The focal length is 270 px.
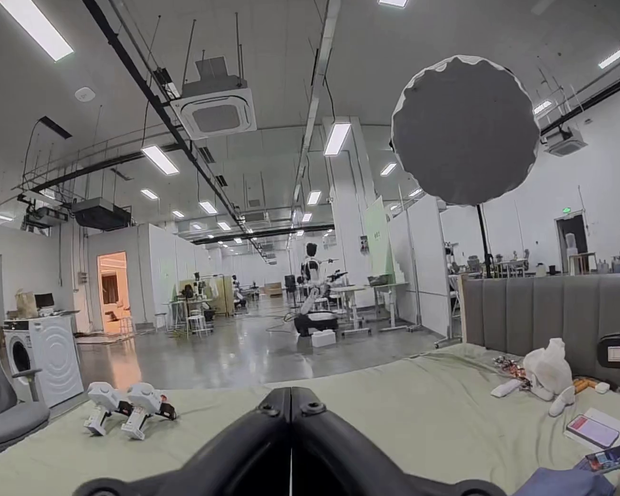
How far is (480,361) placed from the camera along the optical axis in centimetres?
96.2

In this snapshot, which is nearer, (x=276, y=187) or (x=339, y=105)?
(x=339, y=105)

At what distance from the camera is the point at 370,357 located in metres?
2.828

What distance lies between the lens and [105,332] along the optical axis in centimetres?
557.2

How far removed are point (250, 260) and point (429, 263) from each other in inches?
213.21

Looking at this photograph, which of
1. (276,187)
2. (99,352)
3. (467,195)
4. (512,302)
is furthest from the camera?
(276,187)

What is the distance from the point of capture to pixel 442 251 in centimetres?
284.9

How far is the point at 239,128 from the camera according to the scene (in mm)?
3681

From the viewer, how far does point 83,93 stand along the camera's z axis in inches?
78.66

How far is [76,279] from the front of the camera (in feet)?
17.737

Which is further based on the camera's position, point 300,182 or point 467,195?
point 300,182

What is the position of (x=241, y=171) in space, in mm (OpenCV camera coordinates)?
(-2152, -2492, 8226)

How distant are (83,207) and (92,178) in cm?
119.3

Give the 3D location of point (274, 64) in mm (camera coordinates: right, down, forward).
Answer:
(-645, -3737, 4633)

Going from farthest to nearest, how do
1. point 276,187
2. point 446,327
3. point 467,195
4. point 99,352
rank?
point 276,187
point 99,352
point 446,327
point 467,195

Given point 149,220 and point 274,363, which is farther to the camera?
point 149,220

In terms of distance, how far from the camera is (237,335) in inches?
192.56

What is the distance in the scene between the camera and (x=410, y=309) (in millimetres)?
3952

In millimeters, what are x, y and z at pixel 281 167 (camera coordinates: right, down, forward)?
(-875, -2558, 8243)

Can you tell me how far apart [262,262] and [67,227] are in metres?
5.873

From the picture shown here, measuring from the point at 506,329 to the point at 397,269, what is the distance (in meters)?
3.130

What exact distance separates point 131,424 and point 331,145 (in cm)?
516.2

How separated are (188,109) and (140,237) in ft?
16.009
